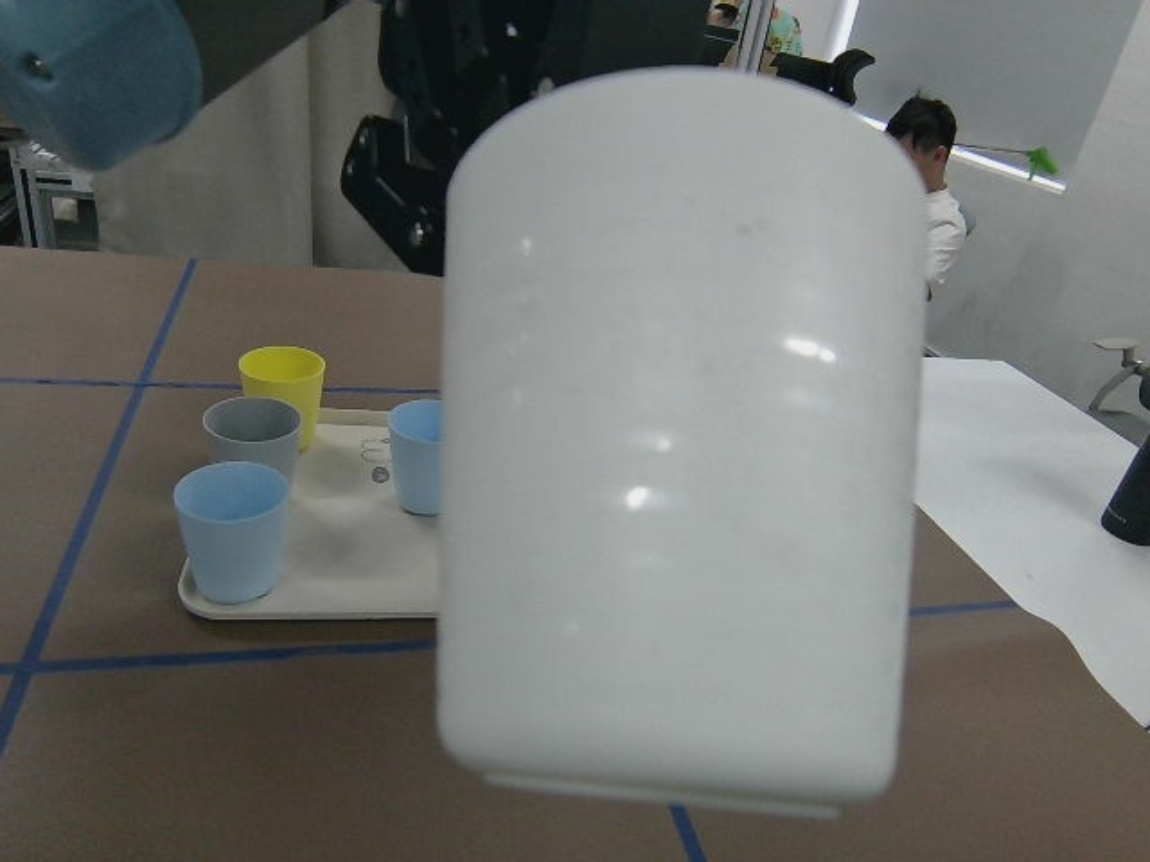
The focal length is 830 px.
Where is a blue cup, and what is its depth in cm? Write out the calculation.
Location: (417, 421)
Edge pixels: (415, 401), (415, 512)
Apparent size = 512 - 401 = 111 px
Actual size ≈ 10.2 cm
Depth = focal length · actual size / apparent size = 830 · 10.2 / 111 = 76.3 cm
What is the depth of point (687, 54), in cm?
22.2
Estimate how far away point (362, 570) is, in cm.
66.9
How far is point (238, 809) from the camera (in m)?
0.475
